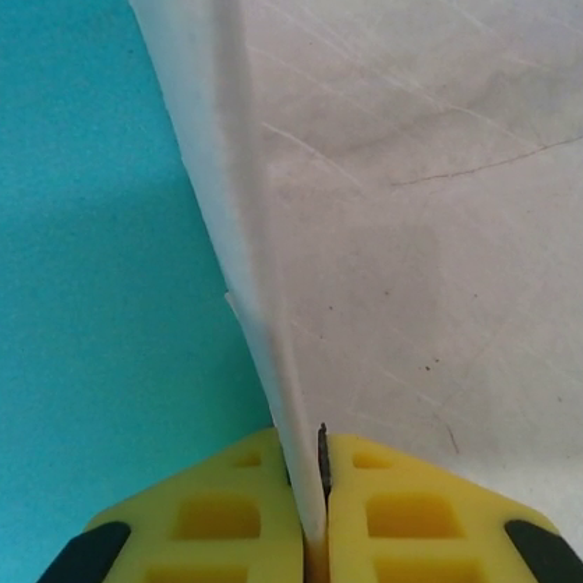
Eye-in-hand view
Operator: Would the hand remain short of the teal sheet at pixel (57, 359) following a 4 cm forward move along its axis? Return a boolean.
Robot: False
